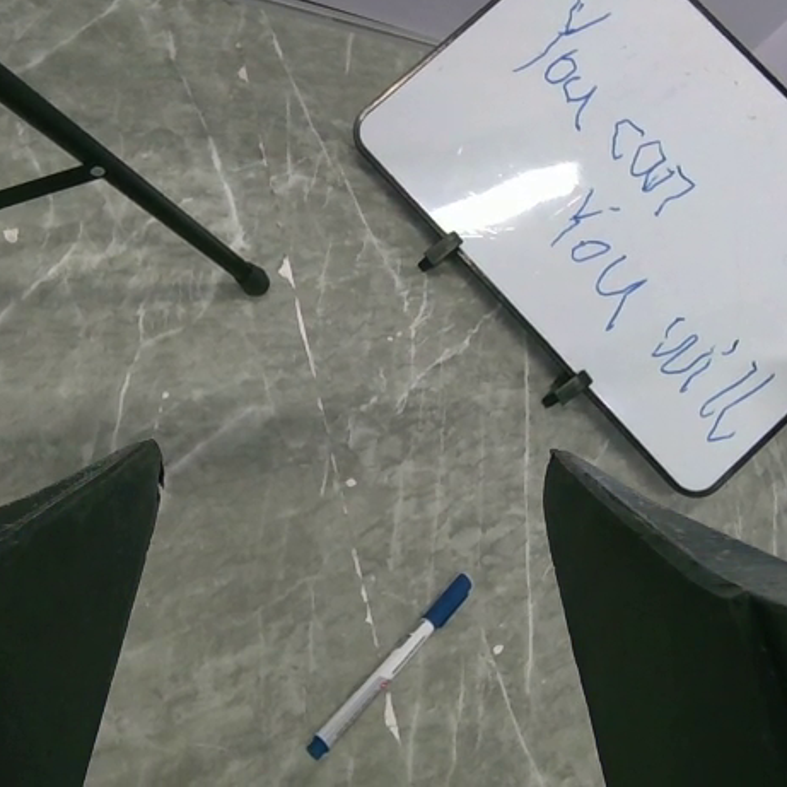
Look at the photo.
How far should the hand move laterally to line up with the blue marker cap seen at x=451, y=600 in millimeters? 51 mm right
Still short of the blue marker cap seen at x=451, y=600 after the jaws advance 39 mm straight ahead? yes
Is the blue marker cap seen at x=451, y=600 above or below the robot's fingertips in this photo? below
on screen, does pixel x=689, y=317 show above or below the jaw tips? above
